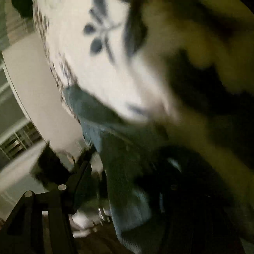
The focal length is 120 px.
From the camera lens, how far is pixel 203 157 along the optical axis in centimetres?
6.6

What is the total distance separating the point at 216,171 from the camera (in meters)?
0.060

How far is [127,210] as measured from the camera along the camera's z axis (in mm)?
86

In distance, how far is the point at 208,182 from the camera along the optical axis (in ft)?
0.206

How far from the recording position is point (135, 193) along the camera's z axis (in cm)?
9.2

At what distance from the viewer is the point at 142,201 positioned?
0.087 m

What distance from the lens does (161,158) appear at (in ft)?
0.312

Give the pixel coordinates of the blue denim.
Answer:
(124, 175)
